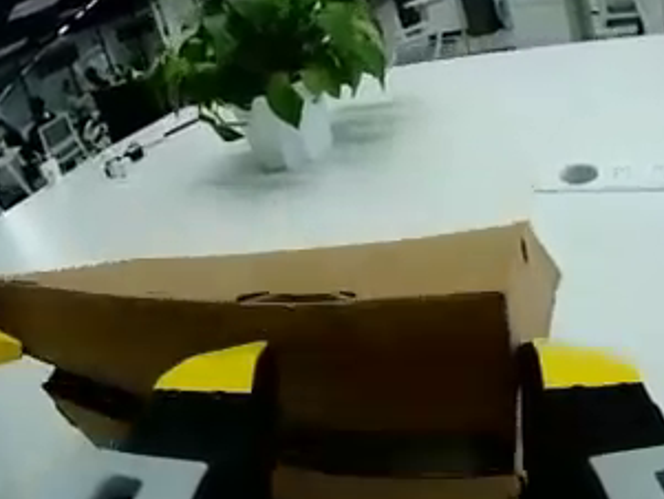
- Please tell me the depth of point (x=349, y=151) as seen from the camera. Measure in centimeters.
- It's about 70.2 centimeters away.
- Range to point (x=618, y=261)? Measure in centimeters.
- 30.4 centimeters or so.
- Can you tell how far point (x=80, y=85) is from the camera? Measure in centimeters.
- Around 509.9 centimeters.
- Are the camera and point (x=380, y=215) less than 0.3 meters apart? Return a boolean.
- False
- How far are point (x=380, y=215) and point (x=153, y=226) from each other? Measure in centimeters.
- Roughly 40.0 centimeters in a straight line.
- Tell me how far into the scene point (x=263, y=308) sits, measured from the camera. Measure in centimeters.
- Somewhere near 12.7 centimeters.
